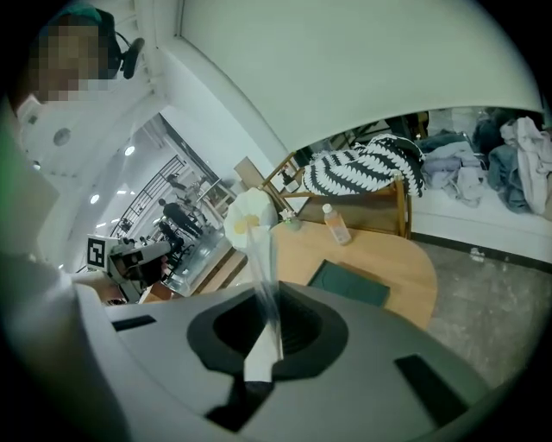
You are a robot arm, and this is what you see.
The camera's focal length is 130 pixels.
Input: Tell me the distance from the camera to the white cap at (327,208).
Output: about 450 mm
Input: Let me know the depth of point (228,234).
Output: about 1889 mm
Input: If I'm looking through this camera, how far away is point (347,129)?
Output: about 668 mm
